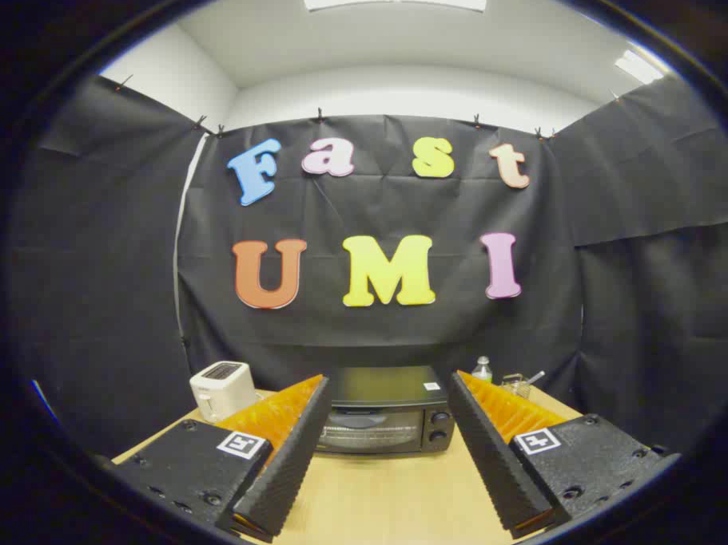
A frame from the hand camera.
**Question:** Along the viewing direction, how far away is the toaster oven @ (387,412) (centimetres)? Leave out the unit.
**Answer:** 41.0

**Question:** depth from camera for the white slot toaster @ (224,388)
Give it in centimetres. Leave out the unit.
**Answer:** 52.3

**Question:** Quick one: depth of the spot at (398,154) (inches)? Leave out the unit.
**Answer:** 43.9

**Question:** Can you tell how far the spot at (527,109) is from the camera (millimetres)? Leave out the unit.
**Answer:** 1170

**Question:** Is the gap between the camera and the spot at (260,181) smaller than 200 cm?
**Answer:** yes

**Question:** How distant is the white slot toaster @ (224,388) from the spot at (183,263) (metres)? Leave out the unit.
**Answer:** 0.751

